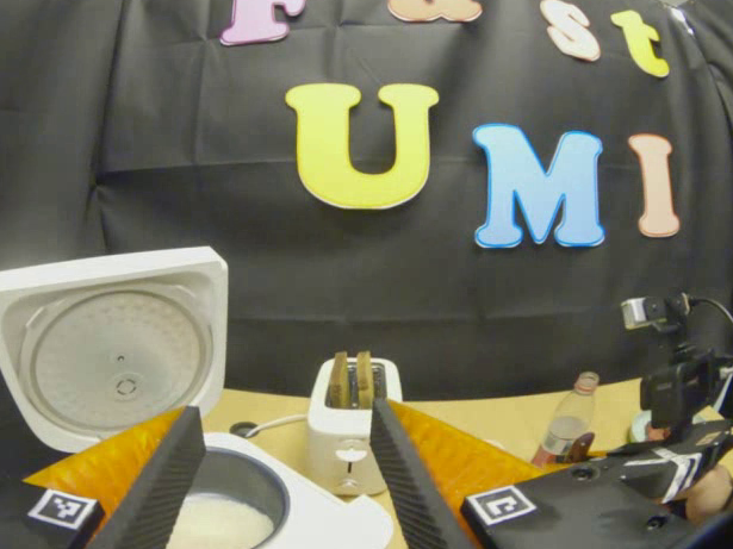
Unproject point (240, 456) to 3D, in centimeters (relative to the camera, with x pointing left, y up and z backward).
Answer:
(14.2, -26.2, -40.4)

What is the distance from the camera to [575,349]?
3.067 feet

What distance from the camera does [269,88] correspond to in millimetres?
816

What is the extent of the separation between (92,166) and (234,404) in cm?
78.7

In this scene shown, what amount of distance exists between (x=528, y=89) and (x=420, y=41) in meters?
0.313

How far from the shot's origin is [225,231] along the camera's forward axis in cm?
87.2

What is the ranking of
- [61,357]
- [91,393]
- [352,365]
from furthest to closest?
[352,365] → [91,393] → [61,357]

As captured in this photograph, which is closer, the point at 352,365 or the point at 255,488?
the point at 255,488

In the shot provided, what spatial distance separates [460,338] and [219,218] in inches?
27.56

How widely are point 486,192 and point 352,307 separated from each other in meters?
0.462

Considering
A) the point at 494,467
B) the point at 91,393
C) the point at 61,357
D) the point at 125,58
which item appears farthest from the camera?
the point at 125,58

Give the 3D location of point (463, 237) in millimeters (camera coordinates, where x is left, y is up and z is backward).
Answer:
(-238, 98, -906)

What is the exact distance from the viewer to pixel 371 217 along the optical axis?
89.4cm

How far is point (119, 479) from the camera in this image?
76mm

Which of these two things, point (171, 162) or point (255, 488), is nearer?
point (255, 488)

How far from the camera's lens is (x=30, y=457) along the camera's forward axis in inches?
21.34

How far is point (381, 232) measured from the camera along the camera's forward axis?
35.53 inches

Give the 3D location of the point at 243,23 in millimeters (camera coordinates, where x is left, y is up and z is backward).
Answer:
(292, 771, -773)

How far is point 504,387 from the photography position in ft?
3.225

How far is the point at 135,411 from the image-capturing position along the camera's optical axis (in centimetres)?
36.7

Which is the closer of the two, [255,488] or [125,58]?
[255,488]

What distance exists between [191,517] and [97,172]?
94.2 centimetres

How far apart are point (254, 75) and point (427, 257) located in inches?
26.69
